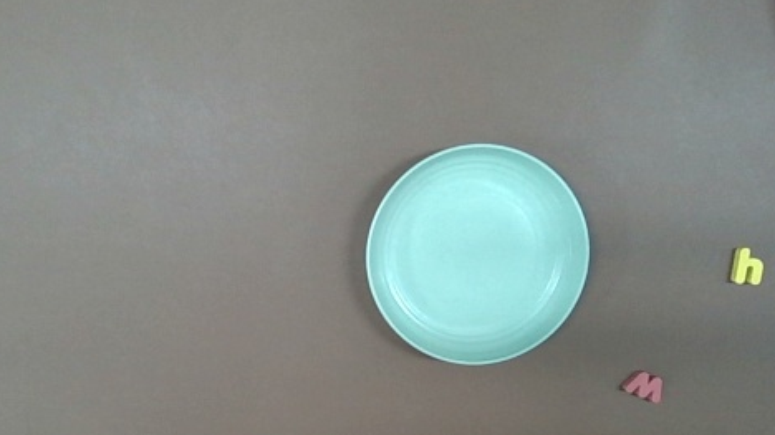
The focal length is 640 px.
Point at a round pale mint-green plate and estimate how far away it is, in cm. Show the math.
Location: (477, 250)
Endpoints: (398, 333), (557, 174)
Apparent span = sqrt((557 - 398)^2 + (333 - 174)^2) = 225 px
True span: about 20.0 cm
Distance = focal length * true span / apparent span = 640 * 20.0 / 225 = 56.9 cm
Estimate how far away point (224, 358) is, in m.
0.627
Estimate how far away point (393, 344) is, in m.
0.620
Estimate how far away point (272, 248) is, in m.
0.605
